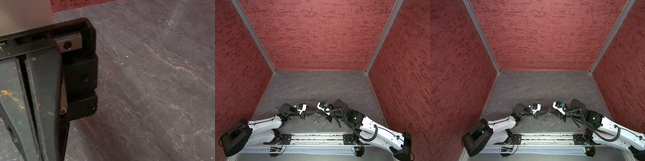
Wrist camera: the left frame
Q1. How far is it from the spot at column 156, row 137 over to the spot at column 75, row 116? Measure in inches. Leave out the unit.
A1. 10.5

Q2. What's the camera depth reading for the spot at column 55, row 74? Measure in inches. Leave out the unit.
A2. 4.7

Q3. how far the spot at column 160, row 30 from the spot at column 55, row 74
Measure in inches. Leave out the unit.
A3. 21.6

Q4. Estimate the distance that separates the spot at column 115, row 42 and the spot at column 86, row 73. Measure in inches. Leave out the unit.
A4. 16.8

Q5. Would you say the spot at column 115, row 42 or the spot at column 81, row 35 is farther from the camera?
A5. spot at column 115, row 42

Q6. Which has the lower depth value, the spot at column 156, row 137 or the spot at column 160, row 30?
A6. spot at column 156, row 137

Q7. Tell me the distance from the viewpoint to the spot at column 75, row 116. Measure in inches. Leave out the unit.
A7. 6.6

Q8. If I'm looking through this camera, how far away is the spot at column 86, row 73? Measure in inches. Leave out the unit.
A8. 6.3

